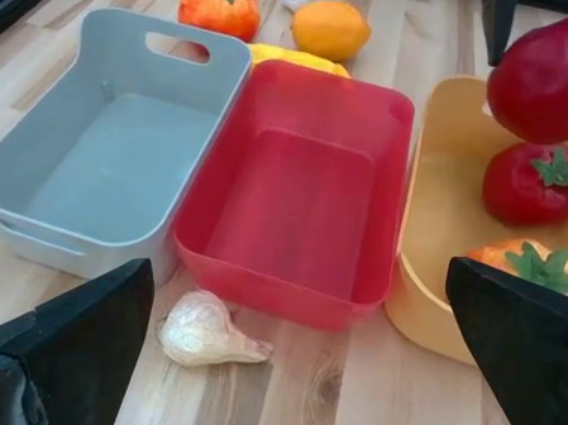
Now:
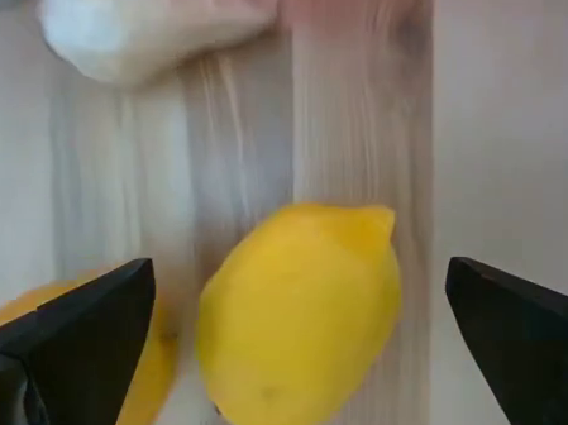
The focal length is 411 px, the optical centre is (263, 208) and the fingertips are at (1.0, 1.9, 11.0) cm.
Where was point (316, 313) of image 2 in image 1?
out of view
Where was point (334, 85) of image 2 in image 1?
[286, 404]
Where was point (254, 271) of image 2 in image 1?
out of view
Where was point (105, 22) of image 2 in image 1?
[196, 340]
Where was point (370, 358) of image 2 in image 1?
out of view
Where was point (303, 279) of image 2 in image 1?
out of view
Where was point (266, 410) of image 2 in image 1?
out of view
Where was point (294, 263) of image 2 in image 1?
out of view
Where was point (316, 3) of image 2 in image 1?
[288, 359]
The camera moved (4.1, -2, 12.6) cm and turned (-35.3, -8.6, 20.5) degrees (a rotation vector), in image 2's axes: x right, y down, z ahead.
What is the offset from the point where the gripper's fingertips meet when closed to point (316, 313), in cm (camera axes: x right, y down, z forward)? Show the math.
In image 1: out of view, so can't triangulate
Depth ≈ 10.0 cm
Right of the camera = (x − centre x) × depth ÷ focal length = (316 − 263) × 10.0 ÷ 411 = 1.3 cm
Down from the camera = (y − centre y) × depth ÷ focal length = (313 − 208) × 10.0 ÷ 411 = 2.6 cm
Offset = (right, down, depth) − fingertips = (1.3, 2.6, 10.0) − (1.0, 1.9, 11.0) = (0.3, 0.7, -1.0) cm
Between the fingers? yes
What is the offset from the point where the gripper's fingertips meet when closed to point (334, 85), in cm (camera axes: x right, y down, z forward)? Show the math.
In image 1: (286, 404)
Lens distortion: small
Corrected for the turn = (286, 404) rotated by (35.3, 8.6, -20.5) degrees = (365, 113)
Shift in x = 365 − 334 = 31 px
Pixels from centre = 365 − 263 = 102 px
Depth = (focal length × move right − pixels from centre × move ahead) ÷ shift = (411 × 4.1 − 102 × 12.6) ÷ 31 = (1685.1 − 1285.2) ÷ 31 = 399.9 ÷ 31 = 12.9 cm
Right of the camera = (x − centre x) × depth ÷ focal length = (334 − 263) × 12.9 ÷ 411 = 2.2 cm
Down from the camera = (y − centre y) × depth ÷ focal length = (85 − 208) × 12.9 ÷ 411 = -3.9 cm
Offset = (right, down, depth) − fingertips = (2.2, -3.9, 12.9) − (1.0, 1.9, 11.0) = (1.2, -5.8, 1.9) cm
Between the fingers? no
